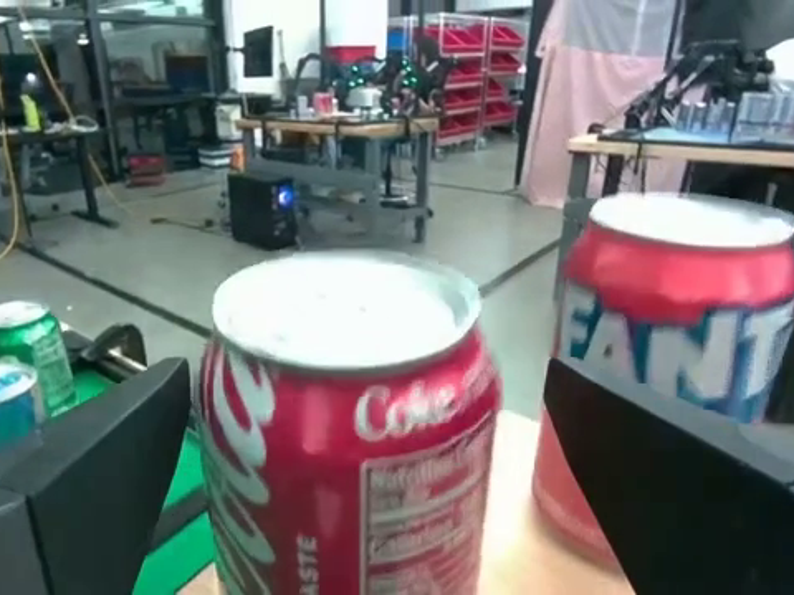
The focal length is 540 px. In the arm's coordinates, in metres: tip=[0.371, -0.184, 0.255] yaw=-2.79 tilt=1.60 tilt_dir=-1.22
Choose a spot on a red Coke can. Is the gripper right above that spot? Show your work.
Red Coke can: pixel (349, 432)
Spot straight below the gripper: (381, 385)
Error right in the image: about -0.007 m
Error up in the image: about -0.022 m
Image right, in the arm's axes = (cos(yaw), sin(yaw)) = (cos(-2.79), sin(-2.79)) = (-0.939, -0.344)
Image up, in the arm's axes = (-sin(yaw), cos(yaw)) = (0.344, -0.939)
Move = error right * image right + error up * image up = -0.007 * (-0.939, -0.344) + (-0.022) * (0.344, -0.939) = (-0.001, 0.023) m
New position = tip + move = (0.371, -0.184) + (-0.001, 0.023) = (0.370, -0.161) m
Distance to move = sqrt((-0.001)^2 + 0.023^2) = 0.023 m
Lined up (within 0.02 m)? 0.023 >= 0.02, so no
